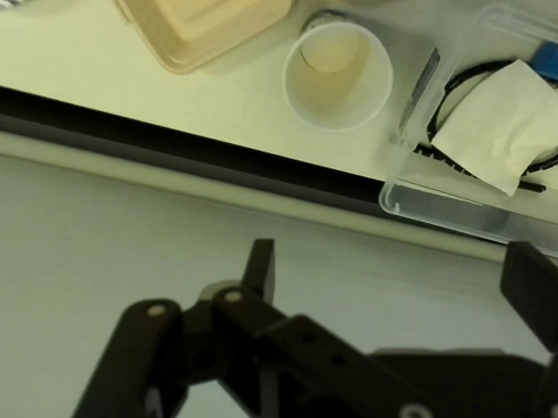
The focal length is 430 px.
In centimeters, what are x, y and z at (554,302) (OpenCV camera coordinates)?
(8.3, 2.8, 12.3)

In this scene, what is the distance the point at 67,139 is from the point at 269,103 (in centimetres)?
24.5

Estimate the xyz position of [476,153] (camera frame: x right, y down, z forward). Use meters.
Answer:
(0.226, -0.064, 0.474)

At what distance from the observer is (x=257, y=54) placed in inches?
17.20

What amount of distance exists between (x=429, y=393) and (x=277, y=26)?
0.401m

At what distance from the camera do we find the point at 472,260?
581 mm

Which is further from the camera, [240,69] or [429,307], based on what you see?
[429,307]

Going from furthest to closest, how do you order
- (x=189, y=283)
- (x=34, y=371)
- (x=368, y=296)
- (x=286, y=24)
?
(x=368, y=296)
(x=189, y=283)
(x=286, y=24)
(x=34, y=371)

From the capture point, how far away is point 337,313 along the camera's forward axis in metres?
0.461

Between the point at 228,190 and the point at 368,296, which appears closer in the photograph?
the point at 368,296

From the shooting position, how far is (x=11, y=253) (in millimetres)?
433

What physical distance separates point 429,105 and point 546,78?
0.446ft

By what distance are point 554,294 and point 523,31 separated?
386 millimetres

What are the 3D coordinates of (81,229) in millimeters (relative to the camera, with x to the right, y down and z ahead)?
(-211, 22, 473)

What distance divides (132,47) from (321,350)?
42.9 cm

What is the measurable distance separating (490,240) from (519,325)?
0.127 m

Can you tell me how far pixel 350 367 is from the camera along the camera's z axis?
3.19 inches

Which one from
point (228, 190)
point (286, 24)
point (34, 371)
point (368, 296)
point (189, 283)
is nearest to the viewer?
point (34, 371)

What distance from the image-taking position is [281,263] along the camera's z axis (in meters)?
0.497

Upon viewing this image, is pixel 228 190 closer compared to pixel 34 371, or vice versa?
pixel 34 371

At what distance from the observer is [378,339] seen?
447 millimetres

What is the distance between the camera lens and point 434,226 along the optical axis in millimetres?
571

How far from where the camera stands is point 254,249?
146mm
